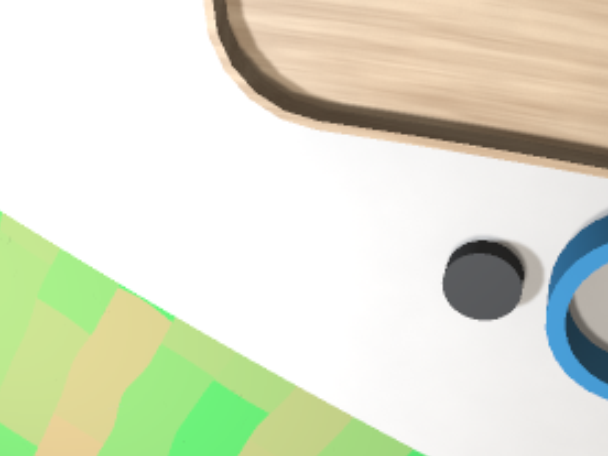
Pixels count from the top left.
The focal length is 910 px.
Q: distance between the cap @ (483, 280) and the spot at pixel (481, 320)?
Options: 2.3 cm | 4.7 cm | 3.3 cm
3.3 cm
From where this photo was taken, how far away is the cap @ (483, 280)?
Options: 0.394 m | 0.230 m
0.394 m
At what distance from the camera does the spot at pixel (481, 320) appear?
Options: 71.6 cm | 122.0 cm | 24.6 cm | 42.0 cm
42.0 cm
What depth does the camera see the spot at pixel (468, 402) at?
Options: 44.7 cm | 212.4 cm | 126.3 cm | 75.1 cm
44.7 cm
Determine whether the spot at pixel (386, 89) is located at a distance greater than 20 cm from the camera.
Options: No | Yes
Yes
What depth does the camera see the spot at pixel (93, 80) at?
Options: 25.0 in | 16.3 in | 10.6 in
16.3 in
